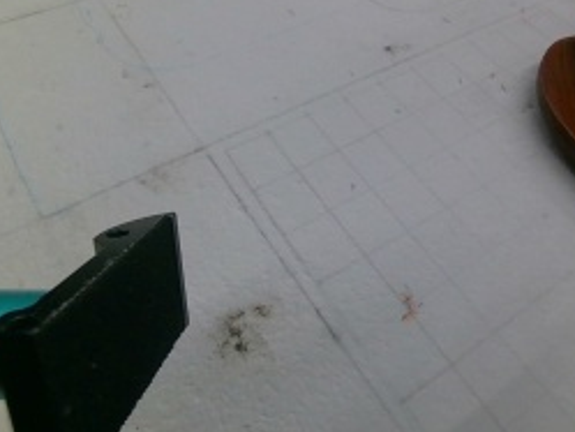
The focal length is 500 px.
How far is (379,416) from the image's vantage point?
0.149 m

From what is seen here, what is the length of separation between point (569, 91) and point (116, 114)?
0.655 feet

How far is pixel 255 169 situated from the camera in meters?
0.205

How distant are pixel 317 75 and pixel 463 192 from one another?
0.090 metres

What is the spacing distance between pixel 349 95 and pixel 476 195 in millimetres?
75

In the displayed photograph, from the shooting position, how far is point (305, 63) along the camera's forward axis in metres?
0.241

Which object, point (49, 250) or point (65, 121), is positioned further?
point (65, 121)

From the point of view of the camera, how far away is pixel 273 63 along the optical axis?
242 mm

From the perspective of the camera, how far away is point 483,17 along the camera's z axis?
10.11 inches

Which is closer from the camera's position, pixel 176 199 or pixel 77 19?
pixel 176 199

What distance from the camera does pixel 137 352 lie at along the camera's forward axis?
0.084 metres

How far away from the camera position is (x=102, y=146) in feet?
0.710

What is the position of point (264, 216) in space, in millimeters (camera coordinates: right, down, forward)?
(-8, 0, 192)

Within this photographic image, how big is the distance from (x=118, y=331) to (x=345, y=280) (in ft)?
0.348

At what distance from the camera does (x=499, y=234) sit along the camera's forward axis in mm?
181

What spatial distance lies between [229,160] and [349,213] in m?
0.055

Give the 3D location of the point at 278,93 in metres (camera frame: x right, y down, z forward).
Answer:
(-0.003, -0.056, 0.230)

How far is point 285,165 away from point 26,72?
0.427 feet

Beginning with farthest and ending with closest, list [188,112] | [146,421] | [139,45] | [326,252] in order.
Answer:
[139,45]
[188,112]
[326,252]
[146,421]

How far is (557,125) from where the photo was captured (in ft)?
0.633

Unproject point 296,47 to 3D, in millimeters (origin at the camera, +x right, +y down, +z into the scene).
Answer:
(5, -83, 248)

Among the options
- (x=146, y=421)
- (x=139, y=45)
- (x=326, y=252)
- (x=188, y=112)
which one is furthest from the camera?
(x=139, y=45)

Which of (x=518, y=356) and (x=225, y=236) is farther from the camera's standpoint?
(x=225, y=236)
